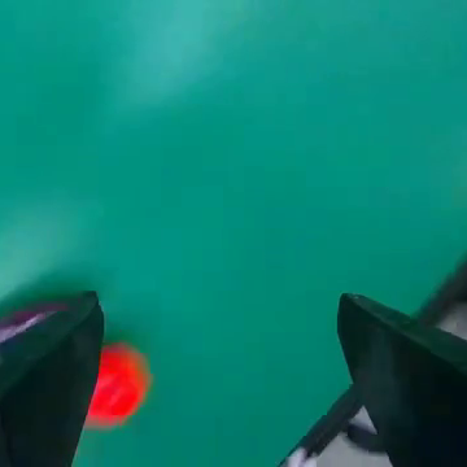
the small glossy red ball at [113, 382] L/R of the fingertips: Left.
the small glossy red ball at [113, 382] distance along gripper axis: 5.3 cm.
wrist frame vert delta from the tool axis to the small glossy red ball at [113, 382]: Down by 6.6 cm.
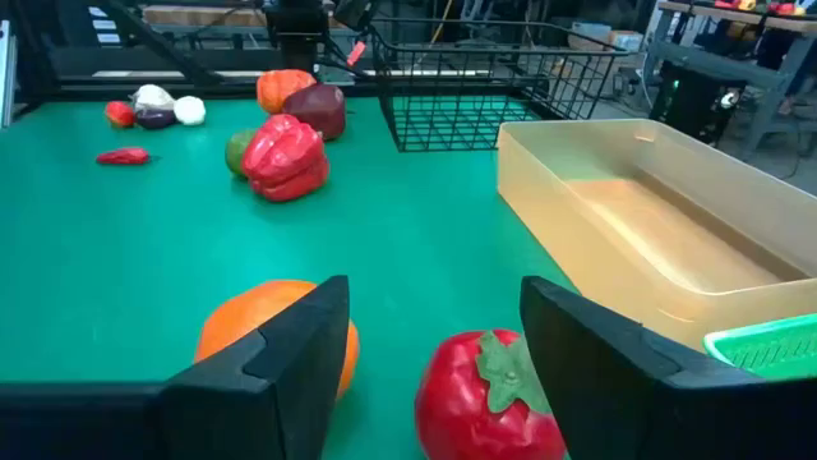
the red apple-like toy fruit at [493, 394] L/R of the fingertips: Right.
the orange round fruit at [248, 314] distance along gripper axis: 6.3 cm.
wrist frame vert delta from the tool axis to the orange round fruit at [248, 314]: Down by 4.5 cm.
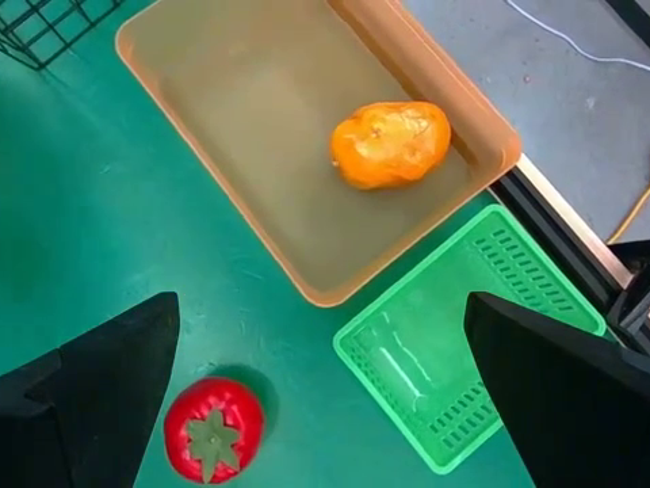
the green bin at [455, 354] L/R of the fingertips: Right.
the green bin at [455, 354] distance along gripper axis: 19.4 cm.
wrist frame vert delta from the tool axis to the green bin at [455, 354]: Down by 14.8 cm.
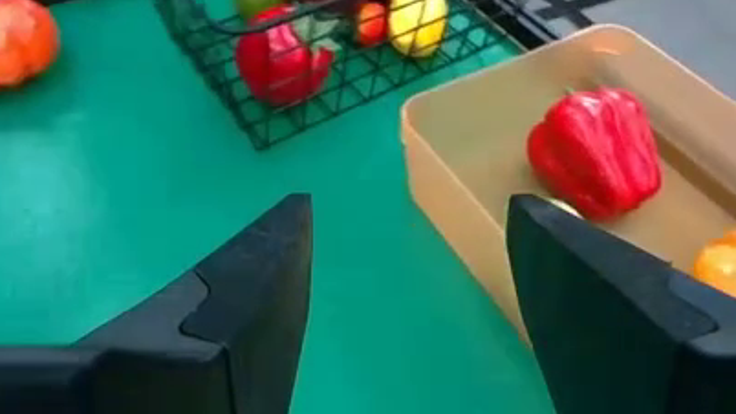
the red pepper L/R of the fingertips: Right.
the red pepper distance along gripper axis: 21.9 cm.
